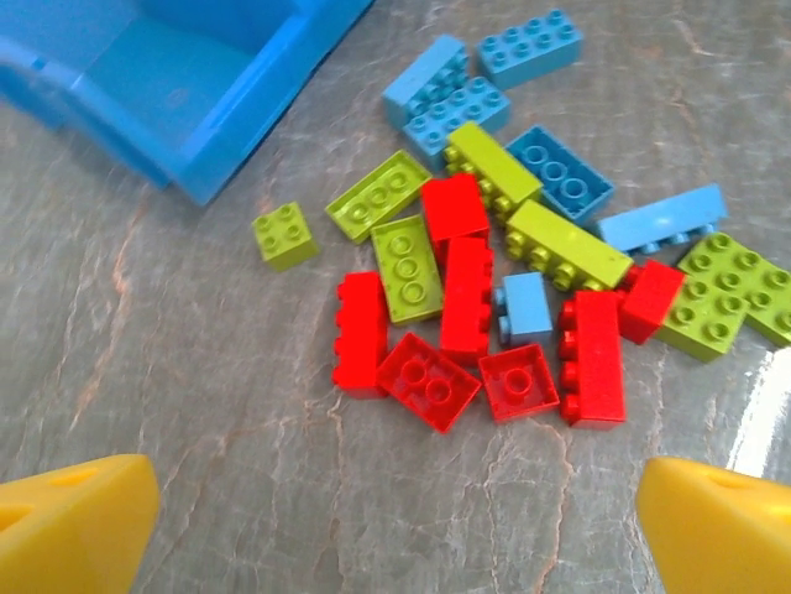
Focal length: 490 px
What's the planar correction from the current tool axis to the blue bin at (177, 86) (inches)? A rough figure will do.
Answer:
The sideways and vertical offset from the gripper's axis to the blue bin at (177, 86) is 7 inches to the left and 2 inches up.
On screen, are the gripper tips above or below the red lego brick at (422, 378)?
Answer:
The gripper tips appear below the red lego brick at (422, 378) in the image.
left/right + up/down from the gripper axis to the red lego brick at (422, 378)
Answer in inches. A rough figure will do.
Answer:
Move 1 inch to the right and 3 inches down.
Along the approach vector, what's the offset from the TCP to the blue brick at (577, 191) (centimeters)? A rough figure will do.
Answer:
About 21 centimeters along the axis.
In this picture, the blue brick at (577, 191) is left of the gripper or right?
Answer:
Right, I think.
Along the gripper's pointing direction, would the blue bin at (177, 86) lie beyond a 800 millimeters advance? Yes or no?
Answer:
No.
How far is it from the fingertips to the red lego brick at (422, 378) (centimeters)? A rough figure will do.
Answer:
Something like 17 centimeters.
